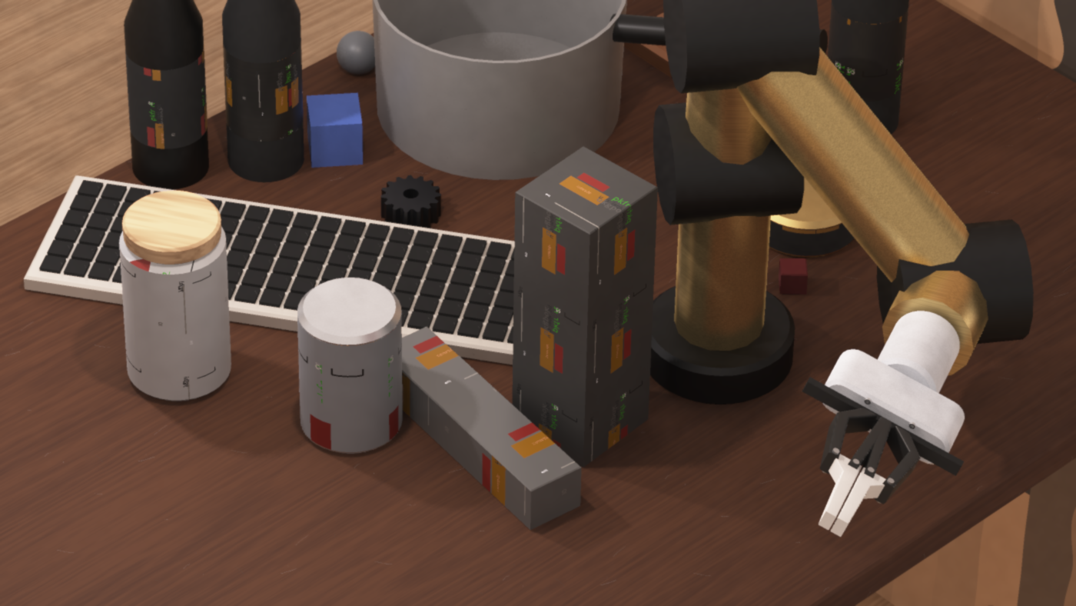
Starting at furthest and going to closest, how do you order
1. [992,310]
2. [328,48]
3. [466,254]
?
[328,48] → [466,254] → [992,310]

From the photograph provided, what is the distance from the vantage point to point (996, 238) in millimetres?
2962

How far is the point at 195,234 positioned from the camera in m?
2.992

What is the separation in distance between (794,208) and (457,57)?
349mm

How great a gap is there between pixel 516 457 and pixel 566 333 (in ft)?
0.314

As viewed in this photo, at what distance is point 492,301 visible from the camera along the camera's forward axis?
3.145m

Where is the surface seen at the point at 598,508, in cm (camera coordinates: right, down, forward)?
(4.3, 14.6, 299.0)

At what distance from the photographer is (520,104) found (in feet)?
10.611

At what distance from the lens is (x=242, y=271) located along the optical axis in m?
3.165

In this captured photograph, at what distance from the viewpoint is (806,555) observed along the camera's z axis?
2.955 metres

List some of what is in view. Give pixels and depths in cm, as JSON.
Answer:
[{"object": "gear", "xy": [411, 202], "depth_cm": 322.5}, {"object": "jar", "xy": [175, 295], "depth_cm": 300.2}]

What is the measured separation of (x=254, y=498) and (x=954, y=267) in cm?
52.2

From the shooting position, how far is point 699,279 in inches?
119.52

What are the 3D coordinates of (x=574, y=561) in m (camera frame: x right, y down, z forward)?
(0.026, 0.181, 2.947)

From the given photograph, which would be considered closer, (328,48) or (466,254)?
(466,254)

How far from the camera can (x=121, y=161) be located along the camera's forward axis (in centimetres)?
447.9

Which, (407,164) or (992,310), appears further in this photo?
(407,164)

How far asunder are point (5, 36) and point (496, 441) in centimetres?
179.8
